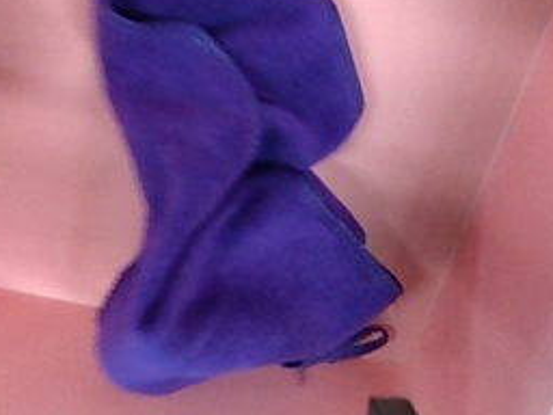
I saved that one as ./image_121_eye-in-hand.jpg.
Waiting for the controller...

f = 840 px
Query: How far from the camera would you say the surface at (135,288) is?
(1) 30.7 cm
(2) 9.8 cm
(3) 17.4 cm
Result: 1
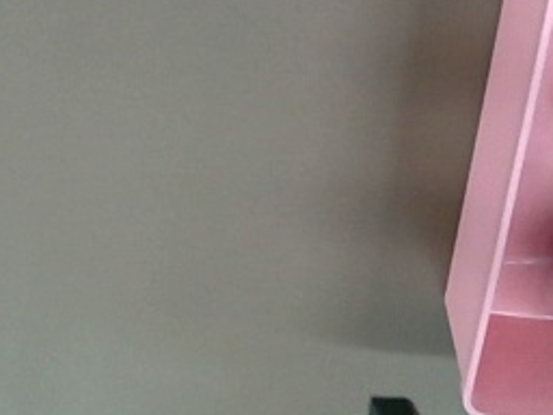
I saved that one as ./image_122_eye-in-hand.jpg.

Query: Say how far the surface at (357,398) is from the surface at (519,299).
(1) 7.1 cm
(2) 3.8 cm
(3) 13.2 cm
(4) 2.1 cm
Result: 3
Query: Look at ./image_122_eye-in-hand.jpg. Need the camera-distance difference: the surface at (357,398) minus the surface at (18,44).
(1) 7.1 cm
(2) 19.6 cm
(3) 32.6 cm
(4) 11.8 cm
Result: 4
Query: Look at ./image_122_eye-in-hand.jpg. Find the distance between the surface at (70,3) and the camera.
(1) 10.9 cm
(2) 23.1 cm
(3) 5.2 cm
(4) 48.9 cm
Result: 4
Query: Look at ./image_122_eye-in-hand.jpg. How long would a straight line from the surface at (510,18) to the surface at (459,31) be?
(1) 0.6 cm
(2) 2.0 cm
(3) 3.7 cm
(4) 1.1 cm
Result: 3
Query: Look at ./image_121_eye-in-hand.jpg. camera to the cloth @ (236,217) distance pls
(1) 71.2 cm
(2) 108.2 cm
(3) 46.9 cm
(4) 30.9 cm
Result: 4
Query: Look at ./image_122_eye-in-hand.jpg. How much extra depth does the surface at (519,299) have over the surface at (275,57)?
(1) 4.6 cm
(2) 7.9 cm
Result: 2
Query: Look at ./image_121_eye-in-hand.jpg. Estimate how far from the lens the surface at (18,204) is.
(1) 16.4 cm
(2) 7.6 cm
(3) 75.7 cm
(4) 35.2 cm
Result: 4
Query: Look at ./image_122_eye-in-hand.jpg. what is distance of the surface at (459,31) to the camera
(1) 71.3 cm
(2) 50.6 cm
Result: 2
